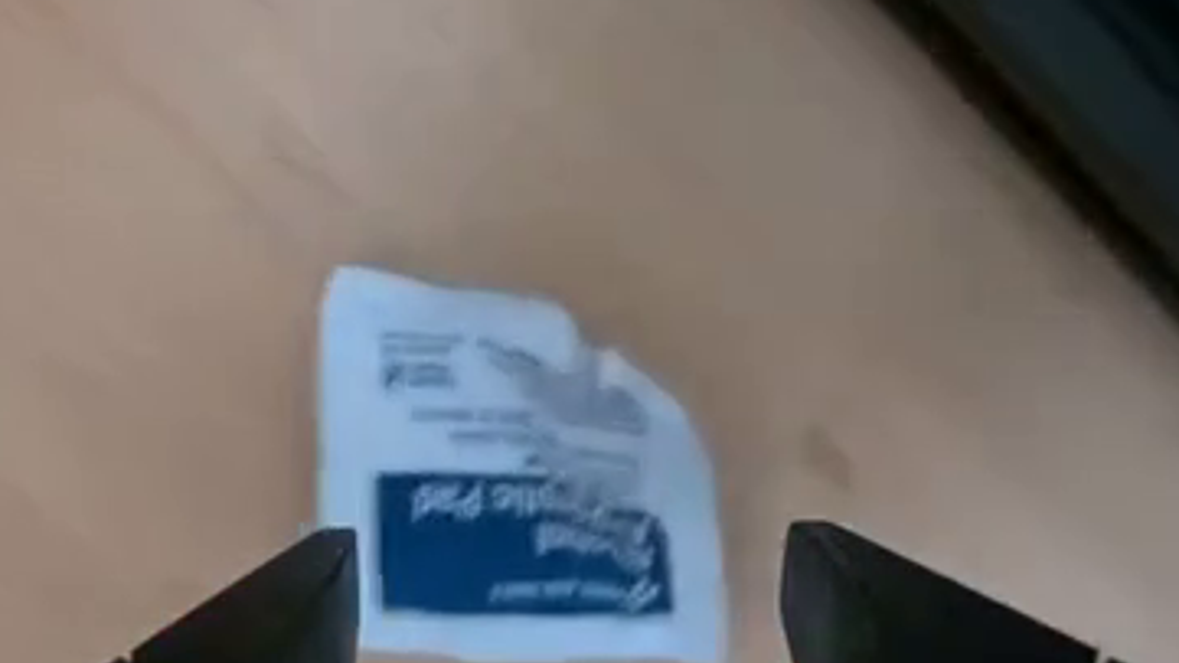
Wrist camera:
open gripper how much for the wipe packet seen at <514, 478>?
4.5 cm
please estimate depth for the wipe packet seen at <514, 478>
12.3 cm
